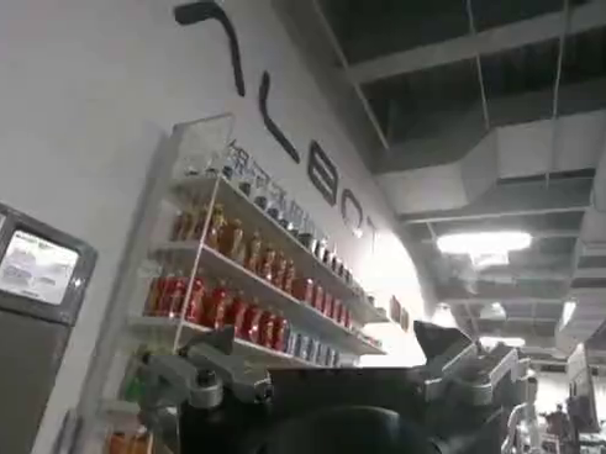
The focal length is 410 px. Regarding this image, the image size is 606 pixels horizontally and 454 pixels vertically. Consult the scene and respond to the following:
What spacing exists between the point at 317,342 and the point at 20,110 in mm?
2235

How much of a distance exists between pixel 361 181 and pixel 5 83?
3666 mm

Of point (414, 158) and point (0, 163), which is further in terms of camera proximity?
point (414, 158)

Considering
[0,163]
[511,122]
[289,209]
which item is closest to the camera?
[0,163]

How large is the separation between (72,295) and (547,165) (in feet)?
17.391

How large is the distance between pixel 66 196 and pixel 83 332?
19.72 inches

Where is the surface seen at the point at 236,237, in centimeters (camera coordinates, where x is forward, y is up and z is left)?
(190.5, -4.9, 30.9)

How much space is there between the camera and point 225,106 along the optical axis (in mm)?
2421

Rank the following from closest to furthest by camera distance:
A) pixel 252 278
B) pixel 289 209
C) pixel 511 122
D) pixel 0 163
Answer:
pixel 0 163
pixel 252 278
pixel 289 209
pixel 511 122

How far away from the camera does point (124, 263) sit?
168.8 cm

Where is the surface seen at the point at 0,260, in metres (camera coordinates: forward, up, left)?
(0.525, -0.044, 0.389)

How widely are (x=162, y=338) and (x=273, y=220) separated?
2.569 feet

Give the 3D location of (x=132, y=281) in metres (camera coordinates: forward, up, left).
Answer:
(1.651, -0.222, 0.687)

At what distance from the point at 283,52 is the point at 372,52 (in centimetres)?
113.1

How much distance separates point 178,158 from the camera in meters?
1.854

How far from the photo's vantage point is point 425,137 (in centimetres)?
482.0

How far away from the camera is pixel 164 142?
6.382ft

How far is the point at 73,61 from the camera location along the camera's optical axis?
155.6 centimetres

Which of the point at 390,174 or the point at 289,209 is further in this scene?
the point at 390,174

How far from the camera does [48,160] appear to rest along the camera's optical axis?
1436 mm

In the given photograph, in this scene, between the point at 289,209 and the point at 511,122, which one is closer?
the point at 289,209

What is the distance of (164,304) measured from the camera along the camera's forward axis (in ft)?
5.217

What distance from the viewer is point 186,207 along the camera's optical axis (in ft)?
6.093
